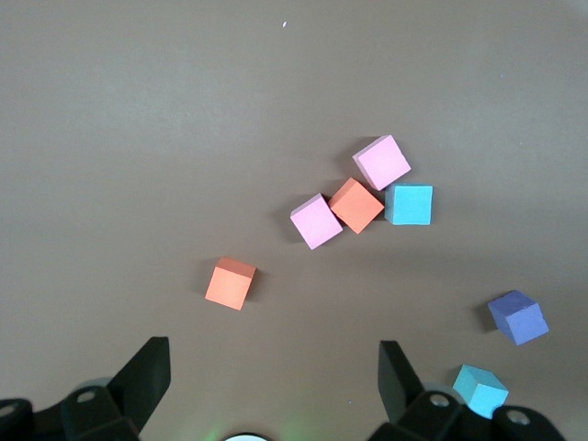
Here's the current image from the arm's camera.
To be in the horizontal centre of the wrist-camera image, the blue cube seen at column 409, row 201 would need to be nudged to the left.
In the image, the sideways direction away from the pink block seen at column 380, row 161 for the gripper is left.
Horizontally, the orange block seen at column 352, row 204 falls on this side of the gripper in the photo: right
